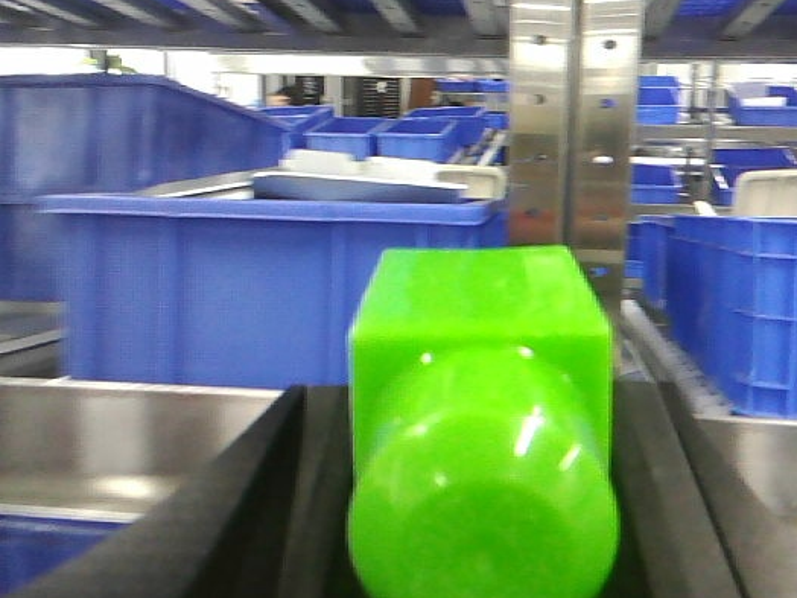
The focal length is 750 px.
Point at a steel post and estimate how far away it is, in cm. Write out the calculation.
Location: (565, 85)
Opposite edges: (510, 64), (569, 66)
Size in pixels = sqrt((569 - 510)**2 + (66 - 64)**2) = 59 px
Physical size ~ 5.0 cm
Depth = focal length * physical size / size in pixels = 750 * 5.0 / 59 = 63.6 cm
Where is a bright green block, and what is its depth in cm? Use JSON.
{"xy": [484, 403], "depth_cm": 8.1}
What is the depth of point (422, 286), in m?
0.105
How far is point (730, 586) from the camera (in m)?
0.069
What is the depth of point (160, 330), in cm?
61.8
